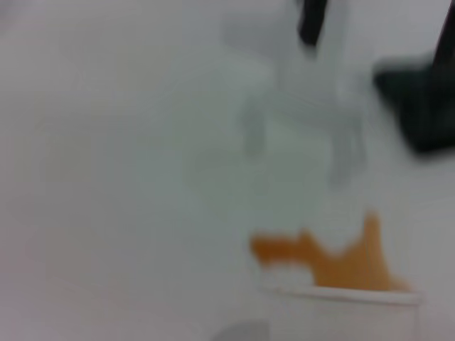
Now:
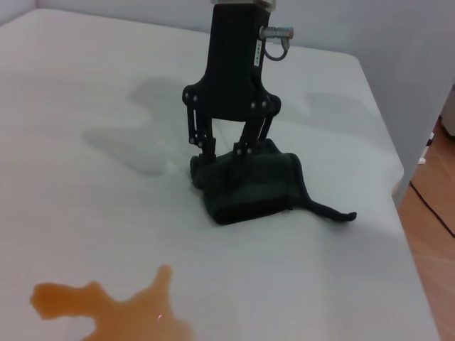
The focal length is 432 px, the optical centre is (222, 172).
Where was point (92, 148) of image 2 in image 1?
[265, 63]
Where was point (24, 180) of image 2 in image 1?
[205, 105]
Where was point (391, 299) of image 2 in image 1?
out of view
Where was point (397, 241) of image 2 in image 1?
out of view
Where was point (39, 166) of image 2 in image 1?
[216, 88]
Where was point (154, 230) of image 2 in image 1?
[349, 167]
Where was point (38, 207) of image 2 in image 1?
[225, 138]
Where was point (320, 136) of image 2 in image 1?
out of view
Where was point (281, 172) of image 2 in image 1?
out of view
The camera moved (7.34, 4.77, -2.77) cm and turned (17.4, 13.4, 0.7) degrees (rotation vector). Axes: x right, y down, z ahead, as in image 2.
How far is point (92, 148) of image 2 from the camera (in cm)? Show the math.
Same point in image 1: (265, 63)
Lens distortion: small
Without the rotation = (265, 63) rotated by (-17.4, -13.4, -0.7) degrees = (162, 197)
Shift in x = 162 − 92 = 70 px
Pixels from centre = 162 − 222 = -60 px
Depth = (focal length × move right − pixels from centre × move ahead) ÷ shift = (432 × 7.34 − (-60) × (-2.77)) ÷ 70 = (3170.88 − 166.2) ÷ 70 = 3004.68 ÷ 70 = 42.9 cm
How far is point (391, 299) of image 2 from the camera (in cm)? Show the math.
Same point in image 1: out of view, so can't triangulate
Depth by eye ≈ 32.2 cm
